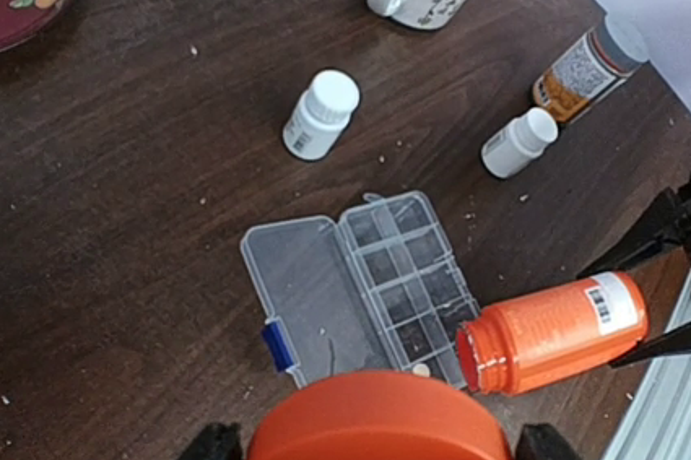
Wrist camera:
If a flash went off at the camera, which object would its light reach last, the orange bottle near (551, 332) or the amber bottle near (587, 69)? the amber bottle
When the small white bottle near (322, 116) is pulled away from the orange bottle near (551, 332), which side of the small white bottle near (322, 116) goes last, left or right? right
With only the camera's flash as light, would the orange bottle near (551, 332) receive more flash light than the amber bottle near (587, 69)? yes
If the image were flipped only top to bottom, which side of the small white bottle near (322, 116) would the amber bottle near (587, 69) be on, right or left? right
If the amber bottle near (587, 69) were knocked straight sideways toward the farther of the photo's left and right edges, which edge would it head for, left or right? left
